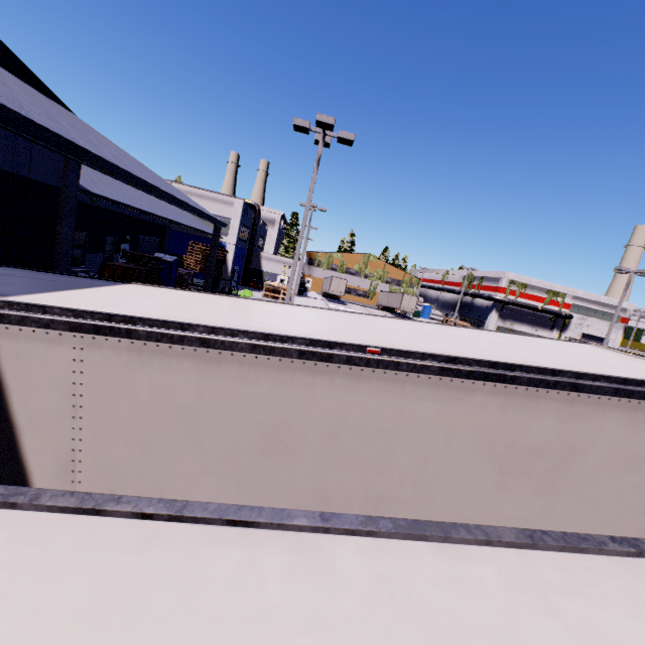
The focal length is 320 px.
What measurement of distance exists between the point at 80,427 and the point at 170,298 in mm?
1966

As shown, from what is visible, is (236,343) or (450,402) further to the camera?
(450,402)

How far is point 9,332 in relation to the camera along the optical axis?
3.06 m

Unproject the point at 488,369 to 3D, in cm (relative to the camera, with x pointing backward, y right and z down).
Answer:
(-343, 176, 50)

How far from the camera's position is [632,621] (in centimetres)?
79

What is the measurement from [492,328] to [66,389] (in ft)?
188

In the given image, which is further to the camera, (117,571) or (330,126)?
(330,126)

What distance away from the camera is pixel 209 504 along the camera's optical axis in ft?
3.09

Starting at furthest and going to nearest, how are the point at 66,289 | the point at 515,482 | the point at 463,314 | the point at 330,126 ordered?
the point at 463,314
the point at 330,126
the point at 66,289
the point at 515,482

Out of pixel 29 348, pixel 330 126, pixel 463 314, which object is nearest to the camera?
pixel 29 348

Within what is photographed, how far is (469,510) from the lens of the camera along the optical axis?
3686mm

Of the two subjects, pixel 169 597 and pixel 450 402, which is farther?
pixel 450 402

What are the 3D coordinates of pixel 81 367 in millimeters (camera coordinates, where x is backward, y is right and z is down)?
(-3158, -2364, 439)

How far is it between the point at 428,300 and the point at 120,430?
263 ft

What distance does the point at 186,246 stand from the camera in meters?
36.7

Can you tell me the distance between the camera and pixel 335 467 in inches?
138

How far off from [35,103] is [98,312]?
6.12 m

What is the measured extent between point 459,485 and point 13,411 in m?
4.71

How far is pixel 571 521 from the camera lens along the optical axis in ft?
12.4

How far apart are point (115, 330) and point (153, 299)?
4.29 ft

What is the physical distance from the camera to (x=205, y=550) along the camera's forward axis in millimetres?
819

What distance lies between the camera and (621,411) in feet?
11.7

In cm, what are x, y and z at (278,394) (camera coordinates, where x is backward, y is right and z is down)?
(-332, -45, 74)
